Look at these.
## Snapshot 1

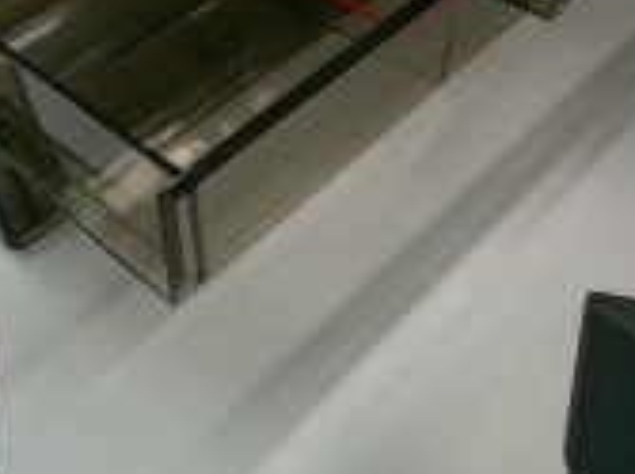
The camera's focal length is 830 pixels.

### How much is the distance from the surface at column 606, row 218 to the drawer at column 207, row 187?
11.9 cm

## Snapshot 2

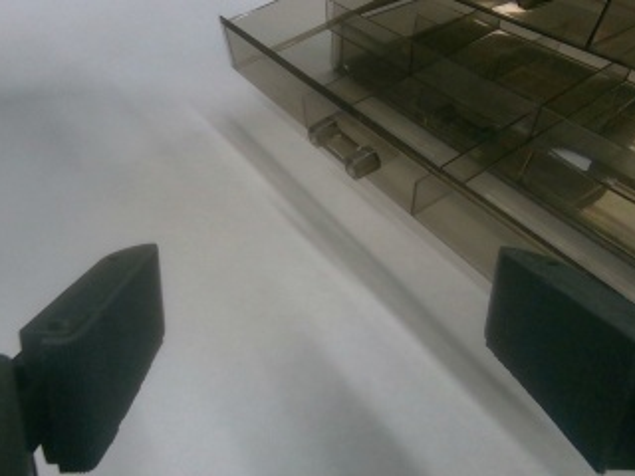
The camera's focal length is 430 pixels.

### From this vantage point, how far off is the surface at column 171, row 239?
20.4 cm

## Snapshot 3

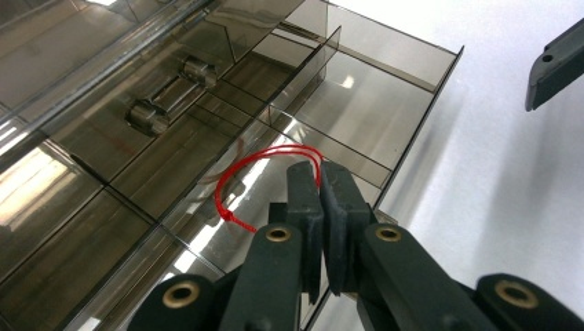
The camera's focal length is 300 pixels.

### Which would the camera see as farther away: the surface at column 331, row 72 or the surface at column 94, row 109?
The surface at column 331, row 72

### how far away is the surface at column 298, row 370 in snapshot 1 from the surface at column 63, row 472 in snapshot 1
5.5 cm

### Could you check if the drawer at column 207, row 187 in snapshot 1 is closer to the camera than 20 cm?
Yes

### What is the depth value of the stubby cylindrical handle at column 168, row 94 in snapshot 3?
10.3 cm

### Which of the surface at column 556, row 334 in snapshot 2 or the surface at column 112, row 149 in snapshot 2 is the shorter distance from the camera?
The surface at column 556, row 334 in snapshot 2

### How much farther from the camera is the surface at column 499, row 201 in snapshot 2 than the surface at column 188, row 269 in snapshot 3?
6.1 cm

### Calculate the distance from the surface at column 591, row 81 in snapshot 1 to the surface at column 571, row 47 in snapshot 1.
1.6 cm

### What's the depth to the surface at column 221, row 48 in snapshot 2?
32.8 cm

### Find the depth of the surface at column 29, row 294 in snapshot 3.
15.4 cm

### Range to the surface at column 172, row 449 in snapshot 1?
16.7 cm

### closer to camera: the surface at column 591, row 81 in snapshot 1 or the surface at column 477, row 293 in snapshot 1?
The surface at column 477, row 293 in snapshot 1

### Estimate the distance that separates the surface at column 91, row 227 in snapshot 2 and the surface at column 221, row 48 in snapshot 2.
18.8 cm

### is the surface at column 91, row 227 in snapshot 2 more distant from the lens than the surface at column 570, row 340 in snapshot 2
Yes

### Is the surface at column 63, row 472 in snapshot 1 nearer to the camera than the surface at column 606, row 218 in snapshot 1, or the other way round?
The surface at column 63, row 472 in snapshot 1

